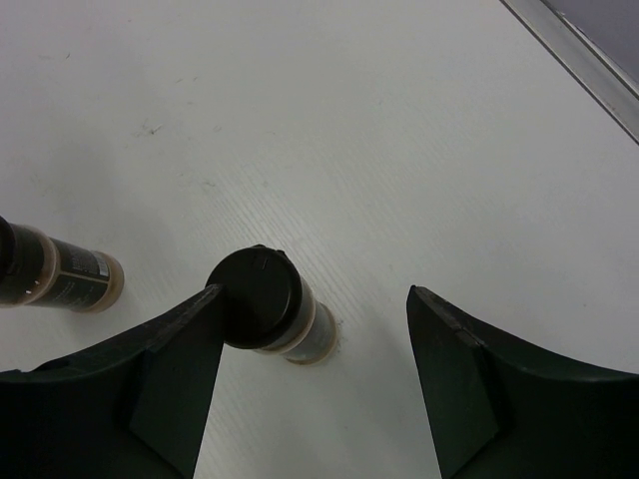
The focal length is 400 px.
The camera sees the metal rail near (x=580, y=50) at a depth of 11.9 inches.
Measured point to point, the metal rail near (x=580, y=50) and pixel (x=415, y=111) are 5.7 inches apart.
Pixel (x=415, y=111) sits 11.2 inches from the camera.
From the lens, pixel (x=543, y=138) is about 11.1 inches away.
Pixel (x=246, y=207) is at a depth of 10.6 inches.
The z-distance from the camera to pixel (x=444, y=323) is 4.0 inches.
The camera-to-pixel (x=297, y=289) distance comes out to 5.8 inches.
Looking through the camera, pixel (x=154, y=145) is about 11.0 inches away.
